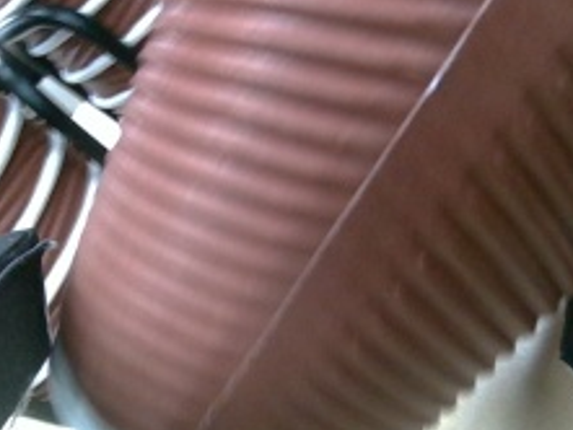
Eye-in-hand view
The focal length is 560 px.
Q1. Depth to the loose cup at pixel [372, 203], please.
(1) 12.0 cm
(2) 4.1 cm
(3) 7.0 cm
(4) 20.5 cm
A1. 3

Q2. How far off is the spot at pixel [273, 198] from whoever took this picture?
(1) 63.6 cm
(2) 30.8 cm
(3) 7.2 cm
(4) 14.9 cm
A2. 3

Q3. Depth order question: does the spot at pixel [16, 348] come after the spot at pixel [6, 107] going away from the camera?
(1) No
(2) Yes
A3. 1

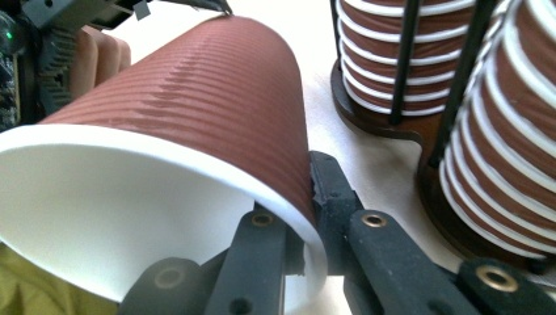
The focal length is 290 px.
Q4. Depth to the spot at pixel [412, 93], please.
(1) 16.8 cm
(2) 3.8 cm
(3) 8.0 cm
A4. 1

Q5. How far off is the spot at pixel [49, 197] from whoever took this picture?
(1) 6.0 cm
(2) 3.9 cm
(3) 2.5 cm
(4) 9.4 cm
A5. 4

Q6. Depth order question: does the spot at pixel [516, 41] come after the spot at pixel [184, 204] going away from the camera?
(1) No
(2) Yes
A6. 1

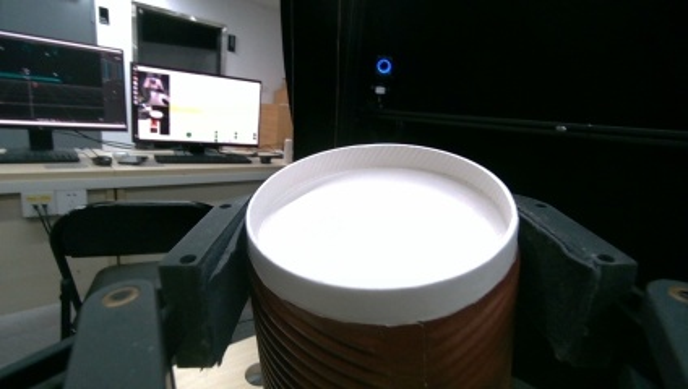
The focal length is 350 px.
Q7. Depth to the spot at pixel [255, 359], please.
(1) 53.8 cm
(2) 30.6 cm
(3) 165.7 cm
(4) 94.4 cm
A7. 1

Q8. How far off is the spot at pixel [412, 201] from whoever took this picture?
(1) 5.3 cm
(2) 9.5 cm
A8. 2

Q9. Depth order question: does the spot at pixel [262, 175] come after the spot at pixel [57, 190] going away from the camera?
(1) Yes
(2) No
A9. 1

